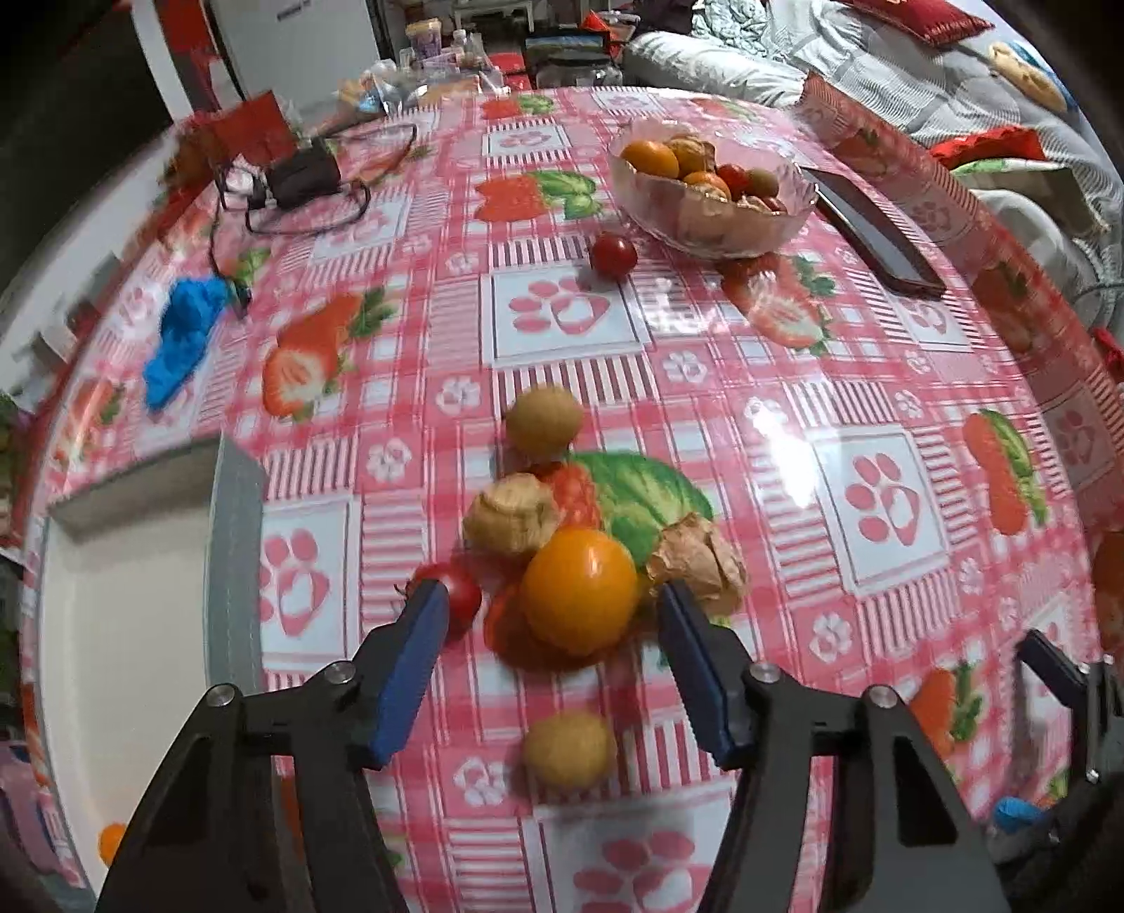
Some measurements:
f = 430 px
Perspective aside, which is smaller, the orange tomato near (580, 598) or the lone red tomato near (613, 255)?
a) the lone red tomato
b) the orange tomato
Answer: a
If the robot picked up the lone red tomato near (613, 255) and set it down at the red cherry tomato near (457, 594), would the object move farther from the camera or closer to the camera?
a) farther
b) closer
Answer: b
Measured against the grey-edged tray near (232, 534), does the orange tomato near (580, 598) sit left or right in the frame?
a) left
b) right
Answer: b
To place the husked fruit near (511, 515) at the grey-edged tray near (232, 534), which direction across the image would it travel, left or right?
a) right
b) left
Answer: b
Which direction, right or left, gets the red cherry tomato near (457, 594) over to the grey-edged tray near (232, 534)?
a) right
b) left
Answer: b
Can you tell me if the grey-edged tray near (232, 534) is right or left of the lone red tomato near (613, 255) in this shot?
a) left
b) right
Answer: a
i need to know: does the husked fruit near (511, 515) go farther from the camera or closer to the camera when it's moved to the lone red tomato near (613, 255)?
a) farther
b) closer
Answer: a
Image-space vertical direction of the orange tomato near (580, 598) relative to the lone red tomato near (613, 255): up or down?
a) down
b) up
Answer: a
